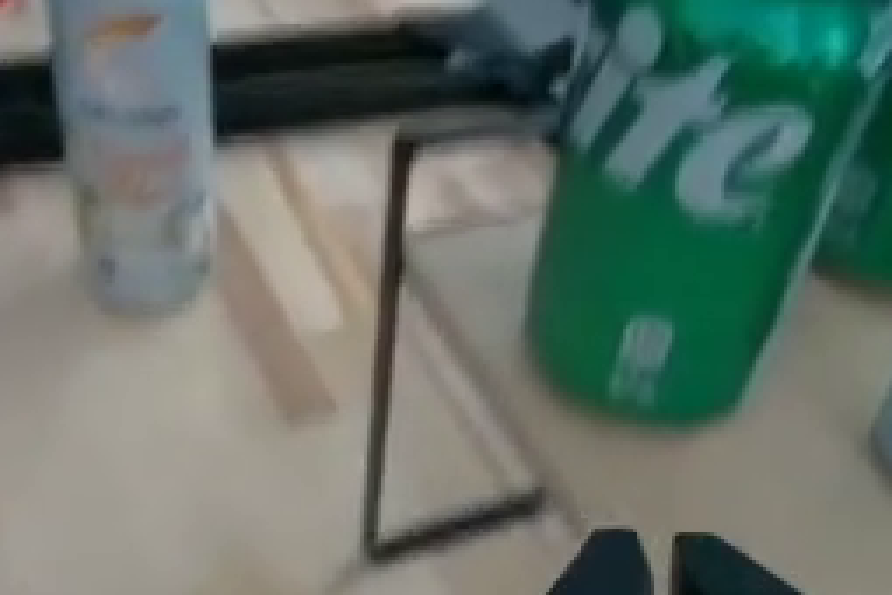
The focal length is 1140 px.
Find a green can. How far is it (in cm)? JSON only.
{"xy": [725, 61], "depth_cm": 21.5}
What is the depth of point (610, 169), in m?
0.24
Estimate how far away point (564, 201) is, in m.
0.26
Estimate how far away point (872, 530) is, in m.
0.28
